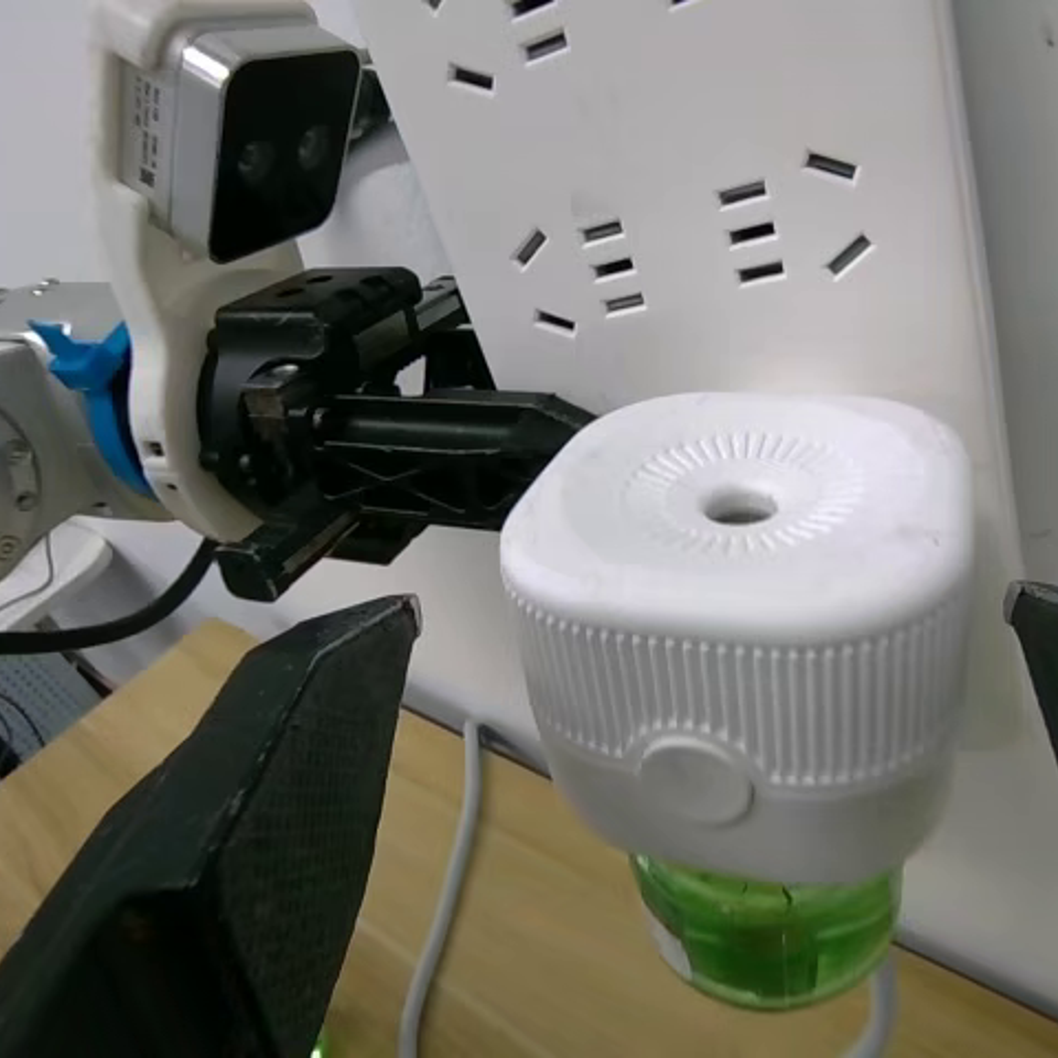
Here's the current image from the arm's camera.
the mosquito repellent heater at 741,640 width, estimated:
5.1 cm
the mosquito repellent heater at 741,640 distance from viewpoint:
8.8 cm
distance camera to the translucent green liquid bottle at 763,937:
12.4 cm
